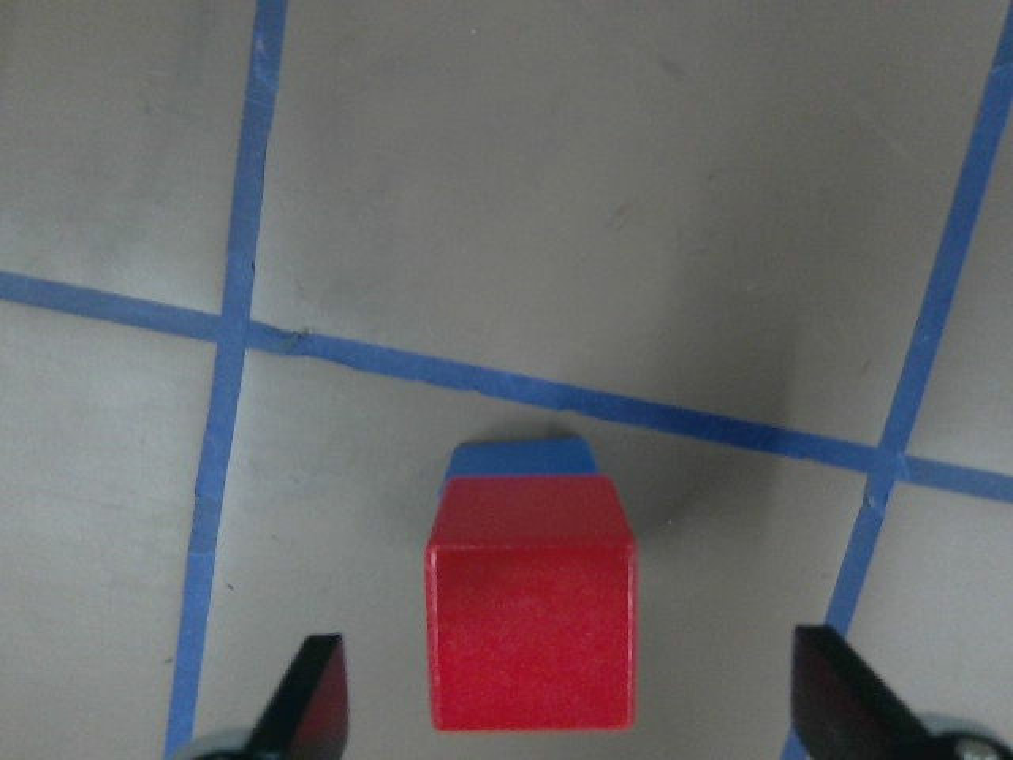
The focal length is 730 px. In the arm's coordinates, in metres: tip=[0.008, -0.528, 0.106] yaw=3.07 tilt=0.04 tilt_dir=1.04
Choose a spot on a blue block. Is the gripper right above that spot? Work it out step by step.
Blue block: pixel (557, 455)
Where the gripper would land: (564, 637)
Gap right in the picture ≈ 0.002 m
Gap up in the picture ≈ 0.022 m
Picture right, in the arm's axes = (cos(yaw), sin(yaw)) = (cos(3.07), sin(3.07)) = (-0.997, 0.072)
Picture up, in the arm's axes = (-sin(yaw), cos(yaw)) = (-0.072, -0.997)
Move = gap right * picture right + gap up * picture up = 0.002 * (-0.997, 0.072) + 0.022 * (-0.072, -0.997) = (-0.004, -0.022) m
Target = tip + move = (0.008, -0.528) + (-0.004, -0.022) = (0.004, -0.550) m
Distance to move = sqrt((-0.004)^2 + (-0.022)^2) = 0.022 m
Lined up (within 0.02 m)? 0.022 >= 0.02, so no
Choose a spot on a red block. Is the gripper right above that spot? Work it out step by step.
Red block: pixel (529, 554)
Where the gripper would land: (564, 637)
Gap right in the picture ≈ -0.007 m
Gap up in the picture ≈ 0.020 m
Picture right, in the arm's axes = (cos(yaw), sin(yaw)) = (cos(3.07), sin(3.07)) = (-0.997, 0.072)
Picture up, in the arm's axes = (-sin(yaw), cos(yaw)) = (-0.072, -0.997)
Move = gap right * picture right + gap up * picture up = -0.007 * (-0.997, 0.072) + 0.020 * (-0.072, -0.997) = (0.006, -0.020) m
Target = tip + move = (0.008, -0.528) + (0.006, -0.020) = (0.014, -0.548) m
Distance to move = sqrt(0.006^2 + (-0.020)^2) = 0.021 m
Lined up (within 0.02 m)? 0.021 >= 0.02, so no
